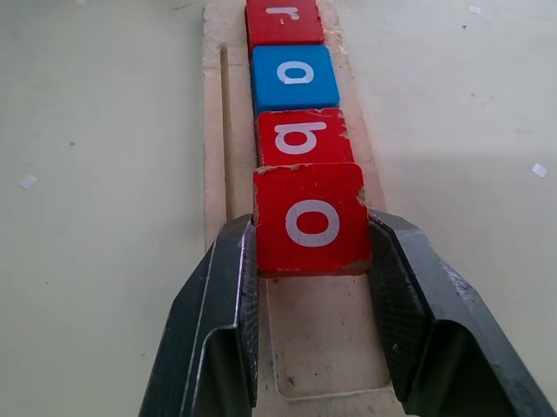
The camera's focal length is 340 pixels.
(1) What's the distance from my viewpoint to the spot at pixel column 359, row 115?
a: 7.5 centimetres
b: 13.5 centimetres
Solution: b: 13.5 centimetres
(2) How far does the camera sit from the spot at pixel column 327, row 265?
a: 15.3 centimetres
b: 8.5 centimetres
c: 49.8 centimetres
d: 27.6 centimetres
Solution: b: 8.5 centimetres
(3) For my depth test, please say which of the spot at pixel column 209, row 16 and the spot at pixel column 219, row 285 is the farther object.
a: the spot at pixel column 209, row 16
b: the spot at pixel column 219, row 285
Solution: a: the spot at pixel column 209, row 16
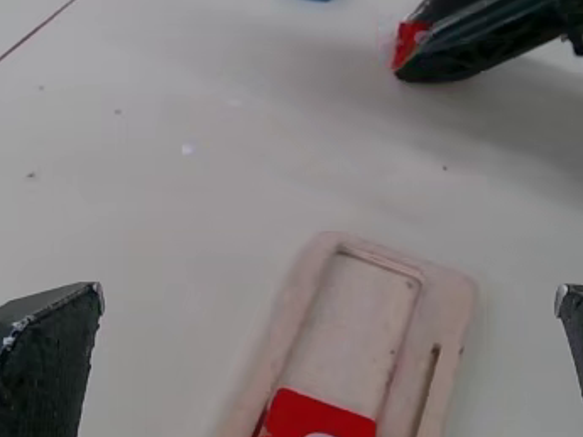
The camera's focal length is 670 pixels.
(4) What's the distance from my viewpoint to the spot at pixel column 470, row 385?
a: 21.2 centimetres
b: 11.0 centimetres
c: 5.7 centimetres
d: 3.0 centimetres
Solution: a: 21.2 centimetres
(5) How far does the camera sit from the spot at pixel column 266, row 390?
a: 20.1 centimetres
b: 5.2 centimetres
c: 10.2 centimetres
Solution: a: 20.1 centimetres
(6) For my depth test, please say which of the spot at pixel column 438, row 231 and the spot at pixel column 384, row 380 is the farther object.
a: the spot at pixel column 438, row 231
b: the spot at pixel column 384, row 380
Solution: a: the spot at pixel column 438, row 231
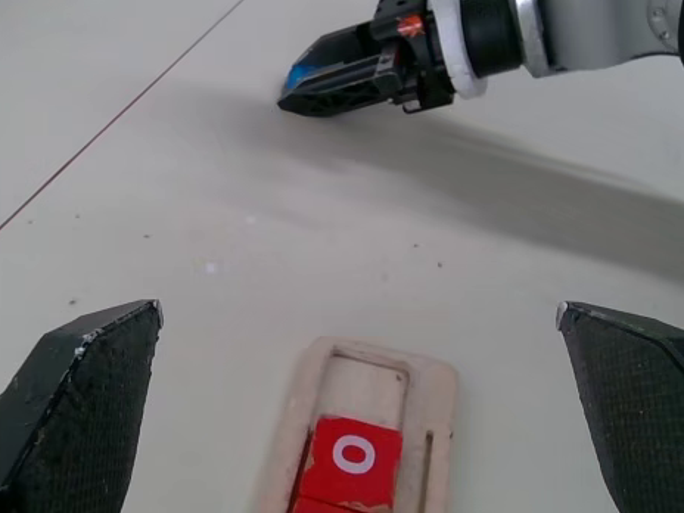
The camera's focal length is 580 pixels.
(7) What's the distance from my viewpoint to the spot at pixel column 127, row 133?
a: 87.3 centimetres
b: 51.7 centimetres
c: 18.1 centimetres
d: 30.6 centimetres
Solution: d: 30.6 centimetres
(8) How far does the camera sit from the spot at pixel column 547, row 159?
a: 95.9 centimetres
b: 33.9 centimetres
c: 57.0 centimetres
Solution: b: 33.9 centimetres
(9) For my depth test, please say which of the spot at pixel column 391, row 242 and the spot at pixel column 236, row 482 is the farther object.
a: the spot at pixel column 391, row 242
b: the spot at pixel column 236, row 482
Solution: a: the spot at pixel column 391, row 242
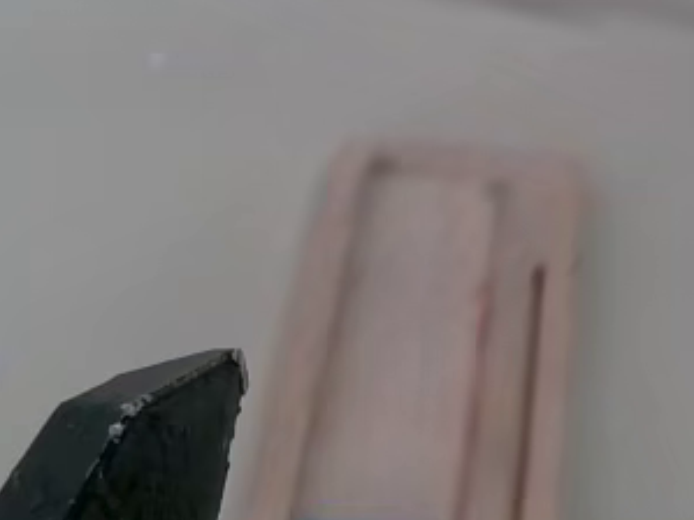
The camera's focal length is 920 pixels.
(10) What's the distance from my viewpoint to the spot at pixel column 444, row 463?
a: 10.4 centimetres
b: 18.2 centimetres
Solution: b: 18.2 centimetres
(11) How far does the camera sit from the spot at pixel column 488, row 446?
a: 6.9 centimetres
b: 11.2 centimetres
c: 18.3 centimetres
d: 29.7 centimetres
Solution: c: 18.3 centimetres
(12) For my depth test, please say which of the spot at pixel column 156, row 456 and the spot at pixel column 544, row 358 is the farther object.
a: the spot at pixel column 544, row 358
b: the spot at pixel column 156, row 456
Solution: a: the spot at pixel column 544, row 358
